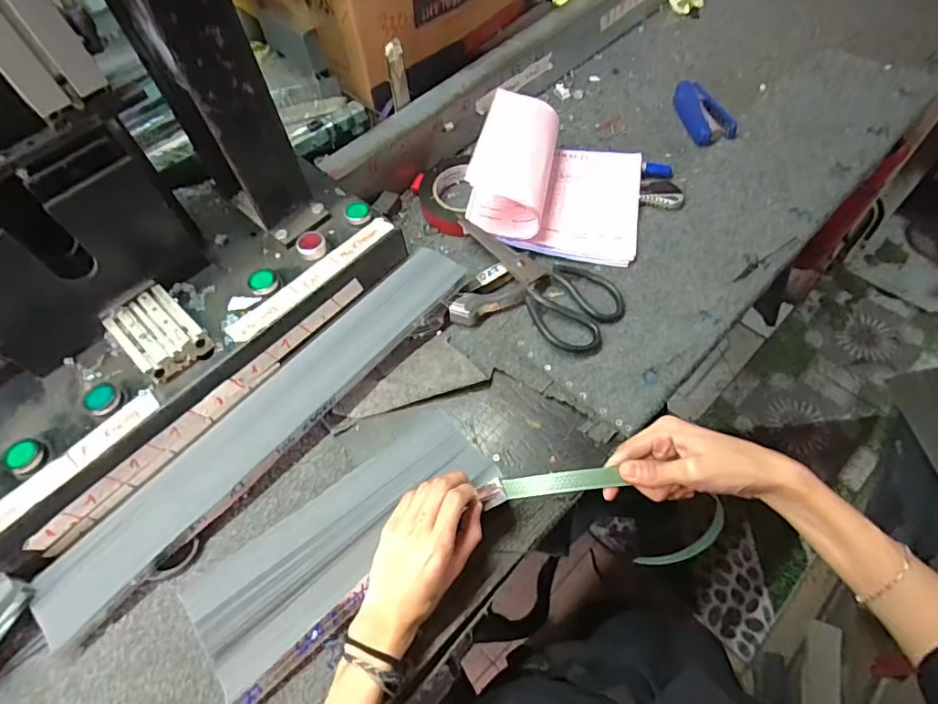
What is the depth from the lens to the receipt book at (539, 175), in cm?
60.0
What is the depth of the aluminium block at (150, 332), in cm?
47.8
